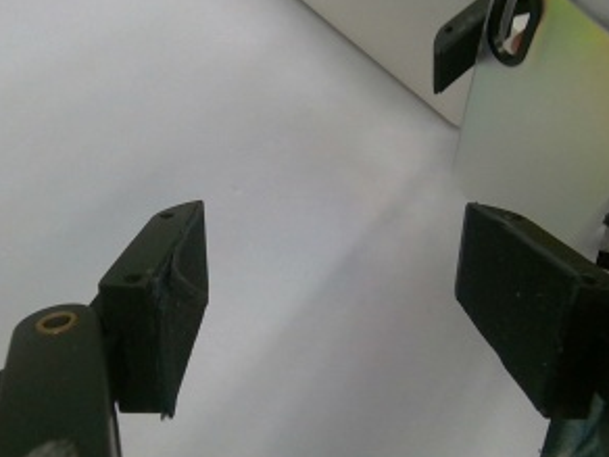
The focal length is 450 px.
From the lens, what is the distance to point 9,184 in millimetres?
232

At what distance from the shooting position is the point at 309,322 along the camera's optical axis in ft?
0.858

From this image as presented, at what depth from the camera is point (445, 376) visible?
0.920ft

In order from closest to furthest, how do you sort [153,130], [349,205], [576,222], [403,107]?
[576,222] < [153,130] < [349,205] < [403,107]

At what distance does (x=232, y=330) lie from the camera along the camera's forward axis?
0.243 m

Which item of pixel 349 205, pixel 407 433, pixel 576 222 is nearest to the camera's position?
pixel 576 222

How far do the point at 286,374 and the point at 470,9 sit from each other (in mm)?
190

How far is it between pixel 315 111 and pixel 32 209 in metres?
0.198

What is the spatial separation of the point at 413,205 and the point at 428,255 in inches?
1.53

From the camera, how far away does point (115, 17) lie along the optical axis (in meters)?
0.305

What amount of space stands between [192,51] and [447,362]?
0.270 meters

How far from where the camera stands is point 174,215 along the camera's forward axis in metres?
0.098

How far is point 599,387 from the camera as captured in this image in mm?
79

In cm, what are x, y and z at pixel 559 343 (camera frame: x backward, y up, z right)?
(-8.0, -2.0, 4.4)

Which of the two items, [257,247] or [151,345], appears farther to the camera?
[257,247]

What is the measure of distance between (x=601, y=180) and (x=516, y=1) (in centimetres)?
6.5

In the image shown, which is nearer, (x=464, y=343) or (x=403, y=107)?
(x=464, y=343)

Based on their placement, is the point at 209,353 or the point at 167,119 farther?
the point at 167,119

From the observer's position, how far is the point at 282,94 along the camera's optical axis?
0.330m

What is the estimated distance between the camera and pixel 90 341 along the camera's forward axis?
0.066 meters

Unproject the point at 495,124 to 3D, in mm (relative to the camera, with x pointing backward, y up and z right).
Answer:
(-183, 42, 76)

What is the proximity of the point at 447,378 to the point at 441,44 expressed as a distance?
199mm

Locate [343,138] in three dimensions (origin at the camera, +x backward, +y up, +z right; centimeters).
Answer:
(-33.2, 6.5, 2.8)
